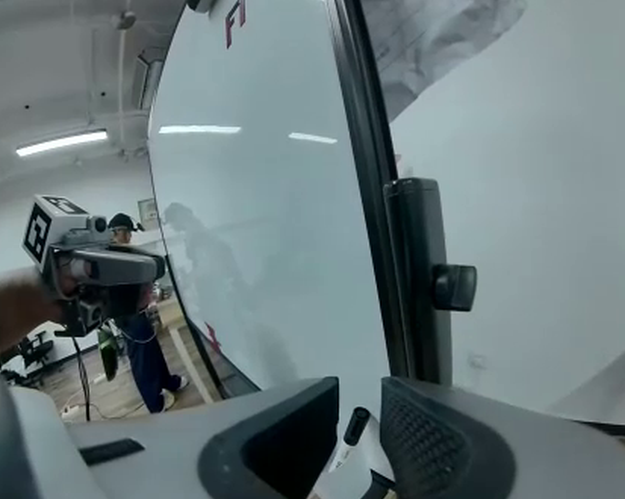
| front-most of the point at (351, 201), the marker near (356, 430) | point at (351, 201) |
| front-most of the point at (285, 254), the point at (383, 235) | point at (383, 235) |
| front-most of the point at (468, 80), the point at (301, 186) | point at (468, 80) |
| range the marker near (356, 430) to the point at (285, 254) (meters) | 0.18 |
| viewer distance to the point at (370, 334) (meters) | 0.16 |
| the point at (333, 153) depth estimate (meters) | 0.15 |
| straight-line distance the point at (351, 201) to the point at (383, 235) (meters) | 0.03 |
